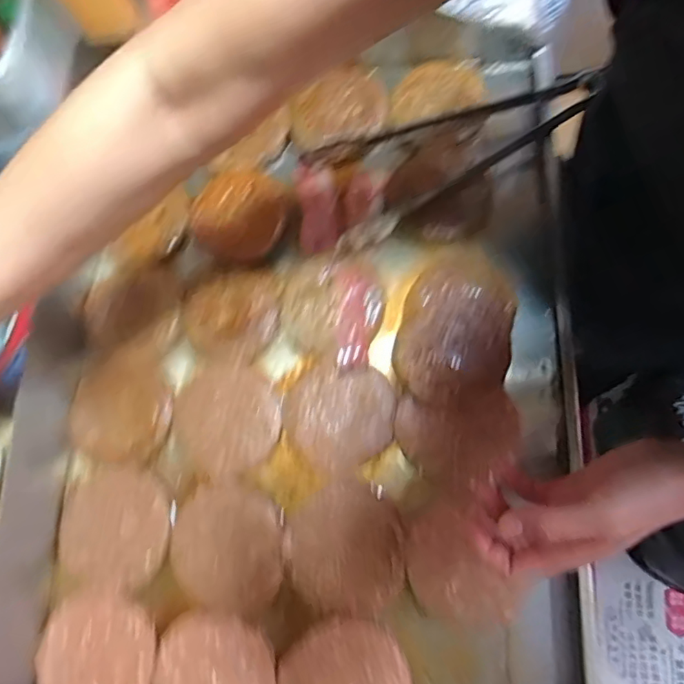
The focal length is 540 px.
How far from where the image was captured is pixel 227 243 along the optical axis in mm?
536

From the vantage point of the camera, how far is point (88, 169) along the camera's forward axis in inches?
11.69

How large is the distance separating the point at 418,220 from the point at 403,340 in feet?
0.399

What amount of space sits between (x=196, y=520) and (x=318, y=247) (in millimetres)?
282

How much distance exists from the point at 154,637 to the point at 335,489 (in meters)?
0.198

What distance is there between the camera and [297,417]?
0.493 metres

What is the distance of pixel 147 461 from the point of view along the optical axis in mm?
499

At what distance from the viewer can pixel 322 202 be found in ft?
1.765

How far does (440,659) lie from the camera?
0.433 meters

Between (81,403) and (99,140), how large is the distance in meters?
0.294

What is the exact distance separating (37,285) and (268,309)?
0.213 metres

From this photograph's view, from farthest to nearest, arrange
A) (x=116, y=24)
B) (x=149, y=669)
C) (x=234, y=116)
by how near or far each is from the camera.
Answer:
(x=116, y=24)
(x=149, y=669)
(x=234, y=116)

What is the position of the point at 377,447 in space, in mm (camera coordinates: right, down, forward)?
(32, 94, 478)

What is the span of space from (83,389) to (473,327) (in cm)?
36.2

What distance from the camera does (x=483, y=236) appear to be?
20.37 inches

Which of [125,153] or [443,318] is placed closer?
[125,153]

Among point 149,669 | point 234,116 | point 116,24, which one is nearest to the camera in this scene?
point 234,116

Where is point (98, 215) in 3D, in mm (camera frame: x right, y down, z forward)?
(-143, -74, 316)

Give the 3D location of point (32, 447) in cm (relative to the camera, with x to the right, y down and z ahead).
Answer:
(-28.1, 9.6, 49.0)

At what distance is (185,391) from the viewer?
50.9cm

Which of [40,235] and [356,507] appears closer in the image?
[40,235]

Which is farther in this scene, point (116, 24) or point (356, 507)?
point (116, 24)

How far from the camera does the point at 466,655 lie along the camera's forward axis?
434mm
